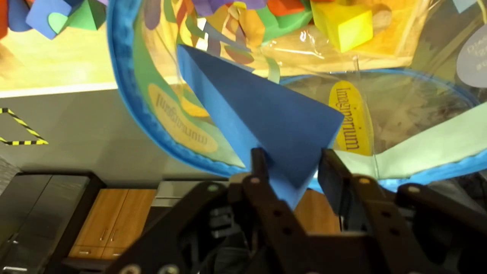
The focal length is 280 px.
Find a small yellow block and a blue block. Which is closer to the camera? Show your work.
Small yellow block: pixel (342, 21), depth ~ 31.0 cm
Blue block: pixel (268, 118), depth ~ 18.7 cm
Depths: 18.7 < 31.0
Closer to the camera: blue block
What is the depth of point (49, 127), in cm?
207.4
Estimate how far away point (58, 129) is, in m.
2.078
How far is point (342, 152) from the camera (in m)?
0.296
